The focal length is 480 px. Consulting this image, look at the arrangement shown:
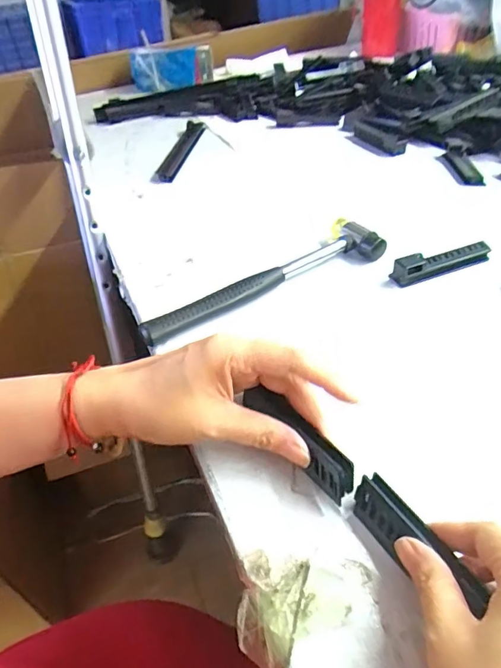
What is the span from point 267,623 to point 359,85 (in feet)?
2.746

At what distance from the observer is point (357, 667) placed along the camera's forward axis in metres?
0.214

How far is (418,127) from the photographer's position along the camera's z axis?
0.639m

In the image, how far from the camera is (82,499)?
1.099 m

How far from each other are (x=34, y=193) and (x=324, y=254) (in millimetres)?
405

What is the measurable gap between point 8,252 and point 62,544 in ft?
2.414

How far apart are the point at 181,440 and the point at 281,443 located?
0.058 m

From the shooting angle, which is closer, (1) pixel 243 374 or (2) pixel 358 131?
(1) pixel 243 374

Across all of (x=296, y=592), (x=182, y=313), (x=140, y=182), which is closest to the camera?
(x=296, y=592)

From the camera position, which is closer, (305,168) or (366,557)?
(366,557)

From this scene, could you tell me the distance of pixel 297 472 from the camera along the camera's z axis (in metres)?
0.289

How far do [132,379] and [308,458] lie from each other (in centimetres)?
11.3

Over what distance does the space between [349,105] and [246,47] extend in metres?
0.382

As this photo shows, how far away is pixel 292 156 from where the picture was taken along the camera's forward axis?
760mm

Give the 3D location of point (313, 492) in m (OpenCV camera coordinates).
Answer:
(0.037, 0.093, 0.279)

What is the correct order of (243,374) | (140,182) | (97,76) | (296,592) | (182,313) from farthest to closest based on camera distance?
1. (97,76)
2. (140,182)
3. (182,313)
4. (243,374)
5. (296,592)

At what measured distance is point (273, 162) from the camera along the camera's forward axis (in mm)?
763

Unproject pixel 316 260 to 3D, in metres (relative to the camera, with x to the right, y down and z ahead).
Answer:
(0.062, -0.070, 0.452)

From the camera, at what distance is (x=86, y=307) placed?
76.4 centimetres

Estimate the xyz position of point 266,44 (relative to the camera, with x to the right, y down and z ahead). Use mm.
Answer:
(36, -646, 1063)

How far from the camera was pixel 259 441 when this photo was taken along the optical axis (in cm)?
27.4

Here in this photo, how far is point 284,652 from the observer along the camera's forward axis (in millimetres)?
219

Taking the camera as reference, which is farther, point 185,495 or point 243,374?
point 185,495
